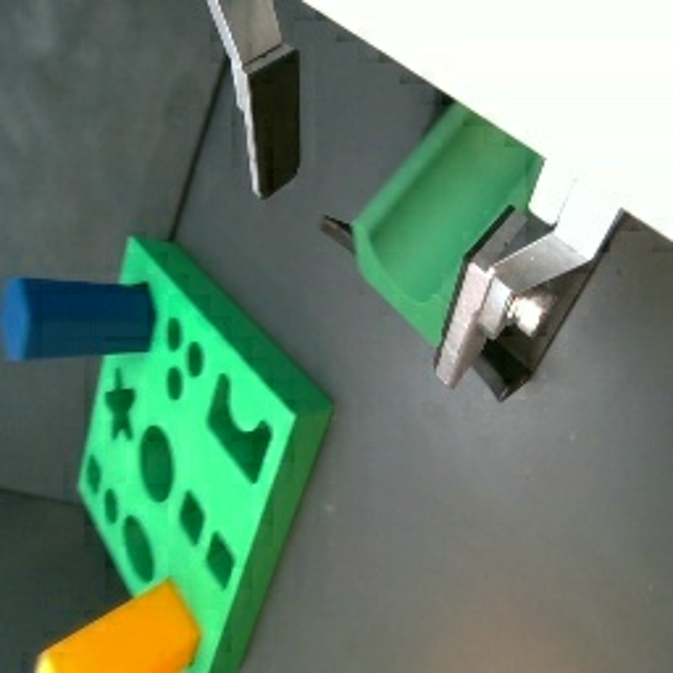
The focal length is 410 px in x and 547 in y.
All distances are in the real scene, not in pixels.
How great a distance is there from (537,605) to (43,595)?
1.624 ft

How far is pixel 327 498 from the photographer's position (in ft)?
1.07

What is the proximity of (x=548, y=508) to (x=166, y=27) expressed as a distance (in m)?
0.41

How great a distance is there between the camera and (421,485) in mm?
282

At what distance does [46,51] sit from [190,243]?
0.544ft

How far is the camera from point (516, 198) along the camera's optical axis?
0.19 m

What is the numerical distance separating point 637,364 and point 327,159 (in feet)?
0.74

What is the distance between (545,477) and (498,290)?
7.03 inches

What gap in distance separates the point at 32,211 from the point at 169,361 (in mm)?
187

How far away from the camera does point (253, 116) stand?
0.463 ft

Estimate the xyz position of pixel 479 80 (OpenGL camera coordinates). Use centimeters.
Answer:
(2.7, 3.5, -7.4)

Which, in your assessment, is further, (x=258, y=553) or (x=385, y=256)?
(x=258, y=553)

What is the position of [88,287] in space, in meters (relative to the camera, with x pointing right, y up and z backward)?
(-0.192, 0.031, -0.327)

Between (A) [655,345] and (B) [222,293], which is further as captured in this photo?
(B) [222,293]

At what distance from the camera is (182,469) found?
0.35 metres

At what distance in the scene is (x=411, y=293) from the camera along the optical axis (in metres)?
0.20

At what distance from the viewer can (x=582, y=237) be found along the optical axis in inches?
3.49

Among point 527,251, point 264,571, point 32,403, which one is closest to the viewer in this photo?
point 527,251

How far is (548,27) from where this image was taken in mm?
63

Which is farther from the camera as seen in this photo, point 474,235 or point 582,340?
point 582,340

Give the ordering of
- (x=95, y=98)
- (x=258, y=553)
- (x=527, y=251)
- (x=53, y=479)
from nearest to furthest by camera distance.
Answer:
(x=527, y=251) → (x=258, y=553) → (x=95, y=98) → (x=53, y=479)

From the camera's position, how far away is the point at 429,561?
0.917ft

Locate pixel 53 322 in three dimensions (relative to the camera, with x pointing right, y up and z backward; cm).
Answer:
(-20.0, 1.0, -29.7)
